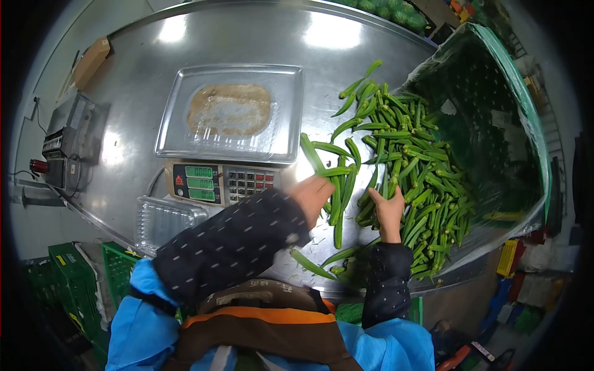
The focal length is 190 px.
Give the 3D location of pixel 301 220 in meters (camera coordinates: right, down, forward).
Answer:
(0.004, 0.054, 0.260)

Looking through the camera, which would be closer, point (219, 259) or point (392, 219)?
point (219, 259)

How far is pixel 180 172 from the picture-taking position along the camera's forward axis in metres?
0.397

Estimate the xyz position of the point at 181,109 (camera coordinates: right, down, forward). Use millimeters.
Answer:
(-282, -173, 370)

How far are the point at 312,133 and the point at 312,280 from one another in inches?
15.77

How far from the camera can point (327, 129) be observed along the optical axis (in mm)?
513

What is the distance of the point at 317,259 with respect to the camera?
0.474 meters

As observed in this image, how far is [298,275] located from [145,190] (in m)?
0.520

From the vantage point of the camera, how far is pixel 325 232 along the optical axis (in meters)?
0.480

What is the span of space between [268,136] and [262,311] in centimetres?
31.9

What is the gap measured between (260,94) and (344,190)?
31.4 cm

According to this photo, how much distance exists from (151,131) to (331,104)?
1.921ft

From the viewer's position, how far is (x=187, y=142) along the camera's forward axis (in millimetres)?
361

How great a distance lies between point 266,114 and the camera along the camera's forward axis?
0.385 metres

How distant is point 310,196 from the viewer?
288mm

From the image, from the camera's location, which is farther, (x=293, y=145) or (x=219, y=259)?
(x=293, y=145)

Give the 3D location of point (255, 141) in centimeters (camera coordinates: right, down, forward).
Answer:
(-8.9, -8.2, 37.7)

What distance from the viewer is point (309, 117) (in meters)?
0.510

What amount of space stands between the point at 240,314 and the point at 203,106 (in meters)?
0.418

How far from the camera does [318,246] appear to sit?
1.562 feet
